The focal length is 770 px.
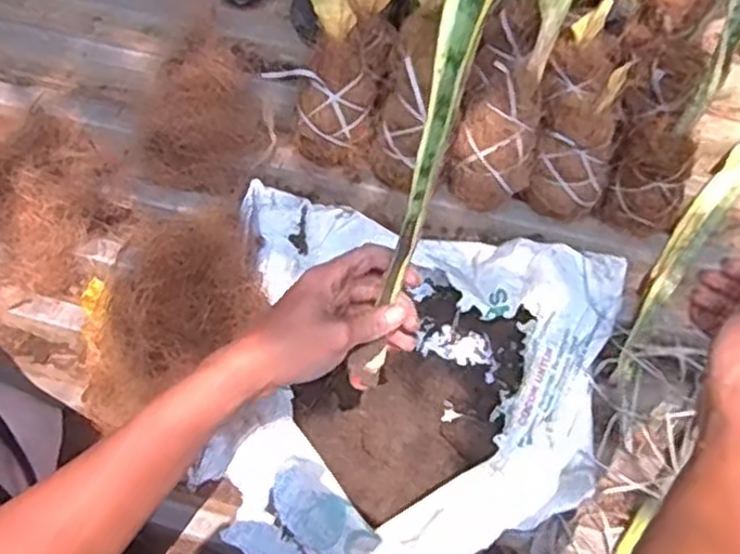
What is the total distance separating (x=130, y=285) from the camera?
736 millimetres

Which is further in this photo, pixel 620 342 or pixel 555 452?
pixel 620 342

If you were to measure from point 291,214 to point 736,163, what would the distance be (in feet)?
1.608

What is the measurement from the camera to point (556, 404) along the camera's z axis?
74.8 centimetres

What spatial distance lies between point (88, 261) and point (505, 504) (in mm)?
491

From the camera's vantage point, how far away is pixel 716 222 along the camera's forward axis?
861 millimetres

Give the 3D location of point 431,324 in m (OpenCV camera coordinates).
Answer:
(0.062, 0.050, 0.805)

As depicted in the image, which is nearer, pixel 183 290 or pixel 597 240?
pixel 183 290

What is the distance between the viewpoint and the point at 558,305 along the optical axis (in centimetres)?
76.3

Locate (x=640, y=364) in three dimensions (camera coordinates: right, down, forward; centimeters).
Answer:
(26.6, 8.9, 79.1)

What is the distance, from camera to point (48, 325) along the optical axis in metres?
0.775

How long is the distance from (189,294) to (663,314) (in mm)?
474

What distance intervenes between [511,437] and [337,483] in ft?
0.559

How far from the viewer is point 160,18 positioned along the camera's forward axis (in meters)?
0.966

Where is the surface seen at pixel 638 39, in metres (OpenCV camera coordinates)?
(0.280, -0.249, 0.865)

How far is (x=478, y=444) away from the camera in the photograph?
74.4 cm

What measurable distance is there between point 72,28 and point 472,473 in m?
0.718

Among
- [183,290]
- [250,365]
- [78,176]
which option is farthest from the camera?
[78,176]

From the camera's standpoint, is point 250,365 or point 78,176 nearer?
point 250,365

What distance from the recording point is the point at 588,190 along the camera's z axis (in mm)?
829

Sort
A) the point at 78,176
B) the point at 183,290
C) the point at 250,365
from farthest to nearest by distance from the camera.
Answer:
the point at 78,176 > the point at 183,290 > the point at 250,365

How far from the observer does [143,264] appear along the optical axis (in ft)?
2.445

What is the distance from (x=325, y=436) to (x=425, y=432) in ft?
0.317
